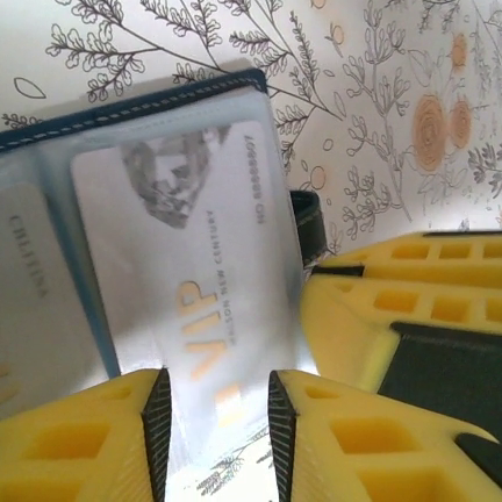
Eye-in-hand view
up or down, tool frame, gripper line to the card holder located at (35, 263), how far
I'd say 0.028 m up.

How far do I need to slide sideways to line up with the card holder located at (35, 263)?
0.035 m left to line up with the card holder located at (35, 263).

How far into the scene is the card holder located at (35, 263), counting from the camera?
Close to 0.084 m.

